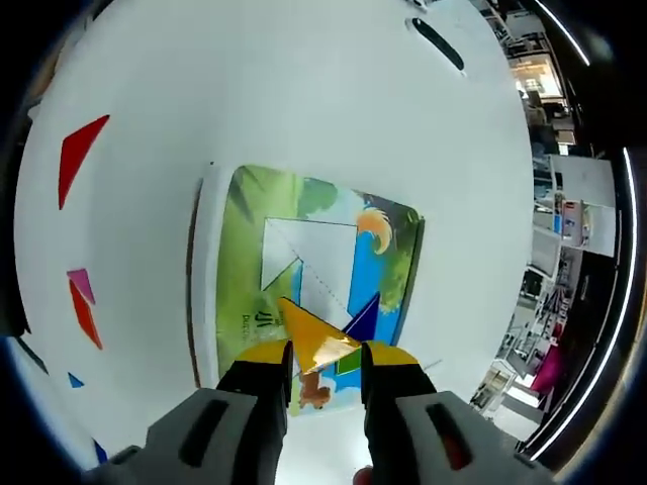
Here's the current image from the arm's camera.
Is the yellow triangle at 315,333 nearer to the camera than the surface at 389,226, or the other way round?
yellow triangle at 315,333
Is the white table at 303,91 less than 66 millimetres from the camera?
Nope
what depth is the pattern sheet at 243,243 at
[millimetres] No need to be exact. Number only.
116
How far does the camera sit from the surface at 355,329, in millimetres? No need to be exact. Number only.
159
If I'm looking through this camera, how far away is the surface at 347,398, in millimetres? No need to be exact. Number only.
169
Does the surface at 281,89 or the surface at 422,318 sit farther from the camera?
surface at 422,318
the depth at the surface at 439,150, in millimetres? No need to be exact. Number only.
205
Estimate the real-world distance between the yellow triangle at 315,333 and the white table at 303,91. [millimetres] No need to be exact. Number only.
173
